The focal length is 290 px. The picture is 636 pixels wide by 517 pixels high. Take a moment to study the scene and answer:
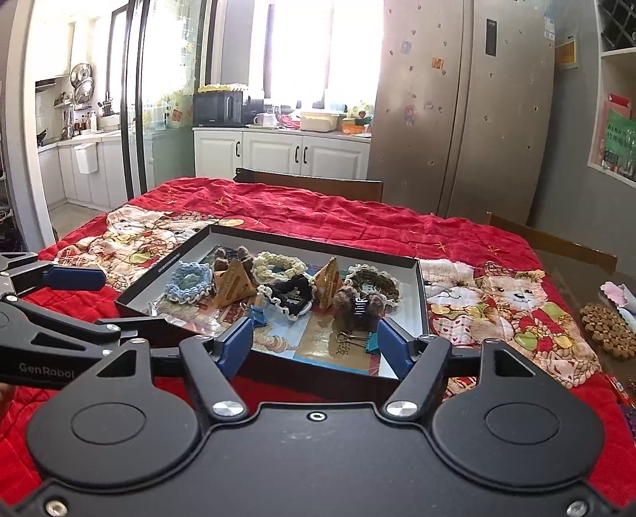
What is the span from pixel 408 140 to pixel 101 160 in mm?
2594

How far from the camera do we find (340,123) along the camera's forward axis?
1970 millimetres

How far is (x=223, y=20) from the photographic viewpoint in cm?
183.6

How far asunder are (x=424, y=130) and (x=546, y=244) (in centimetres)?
84.4

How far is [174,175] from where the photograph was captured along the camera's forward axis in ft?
6.90

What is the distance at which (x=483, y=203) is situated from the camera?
1299 mm

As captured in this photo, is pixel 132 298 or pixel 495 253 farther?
pixel 495 253

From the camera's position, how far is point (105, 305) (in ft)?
0.98

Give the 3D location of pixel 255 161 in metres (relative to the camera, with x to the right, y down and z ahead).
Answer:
(-0.415, -0.610, 1.950)

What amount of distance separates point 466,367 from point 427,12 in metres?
1.54

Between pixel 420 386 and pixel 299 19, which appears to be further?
pixel 299 19

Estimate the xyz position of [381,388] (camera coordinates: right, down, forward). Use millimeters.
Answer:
(52, 110, 213)

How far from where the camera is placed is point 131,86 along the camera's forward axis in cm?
139.2

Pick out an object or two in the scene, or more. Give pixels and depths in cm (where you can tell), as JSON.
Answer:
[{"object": "cream scrunchie", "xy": [278, 265], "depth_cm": 39.0}, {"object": "light blue scrunchie", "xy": [187, 284], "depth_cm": 34.1}, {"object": "shallow black tray", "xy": [421, 302], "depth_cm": 31.6}, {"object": "brown trivet", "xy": [608, 330]}, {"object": "black-and-white scrunchie", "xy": [288, 296]}]

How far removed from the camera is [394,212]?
63.9 centimetres

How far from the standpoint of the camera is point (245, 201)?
622 mm

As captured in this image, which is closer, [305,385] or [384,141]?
[305,385]

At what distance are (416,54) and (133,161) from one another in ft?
6.00
